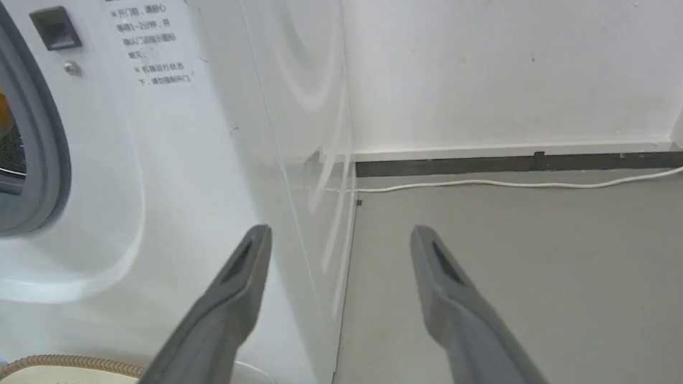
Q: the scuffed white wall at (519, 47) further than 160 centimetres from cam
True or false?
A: false
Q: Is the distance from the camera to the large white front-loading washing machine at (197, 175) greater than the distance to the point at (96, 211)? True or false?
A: false
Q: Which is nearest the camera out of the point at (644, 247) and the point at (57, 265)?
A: the point at (57, 265)
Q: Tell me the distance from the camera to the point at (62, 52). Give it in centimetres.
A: 22.2 centimetres
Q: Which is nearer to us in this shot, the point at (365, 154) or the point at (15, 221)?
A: the point at (15, 221)
